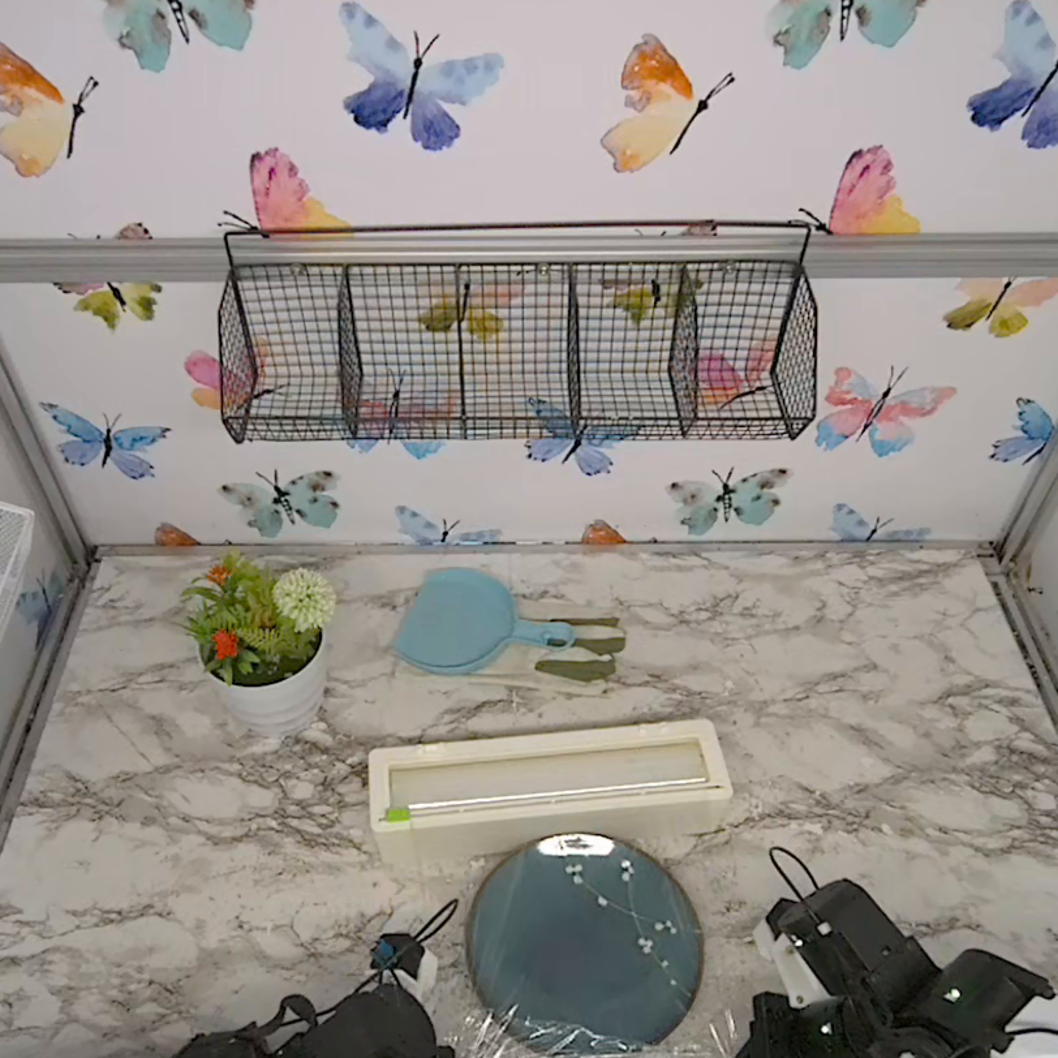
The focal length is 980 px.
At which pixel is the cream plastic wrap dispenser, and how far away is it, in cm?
(465, 794), 93.3 cm
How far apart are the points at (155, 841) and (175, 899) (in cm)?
7.1
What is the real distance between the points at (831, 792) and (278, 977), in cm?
58.0
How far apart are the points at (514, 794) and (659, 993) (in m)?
0.220
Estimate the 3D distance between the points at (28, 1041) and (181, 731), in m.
0.334
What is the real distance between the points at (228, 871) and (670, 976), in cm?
43.2
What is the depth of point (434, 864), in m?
0.960
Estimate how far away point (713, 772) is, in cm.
93.8
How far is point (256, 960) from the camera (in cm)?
90.4
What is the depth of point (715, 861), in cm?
96.2
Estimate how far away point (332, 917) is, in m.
0.929
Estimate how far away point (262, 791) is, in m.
1.017
